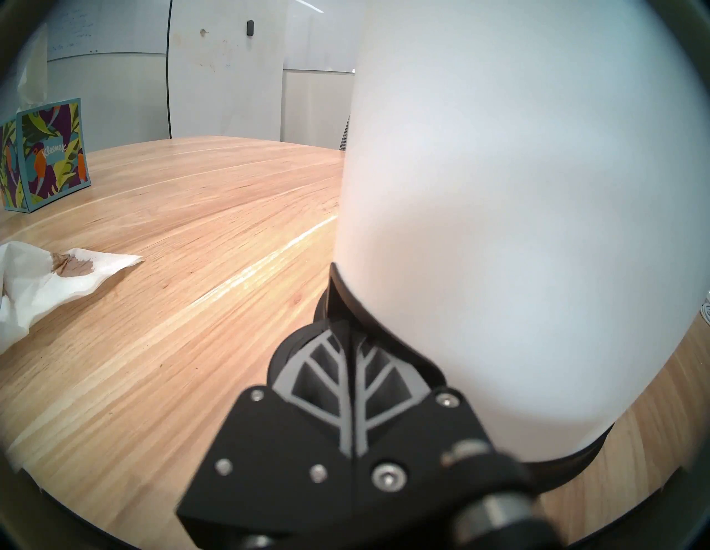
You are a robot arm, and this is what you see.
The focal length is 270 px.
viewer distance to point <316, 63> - 2.40 m
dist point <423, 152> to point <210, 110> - 2.41 m
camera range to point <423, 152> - 0.07 m
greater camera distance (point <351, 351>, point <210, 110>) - Point <210, 110>
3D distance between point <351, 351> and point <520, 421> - 0.06 m
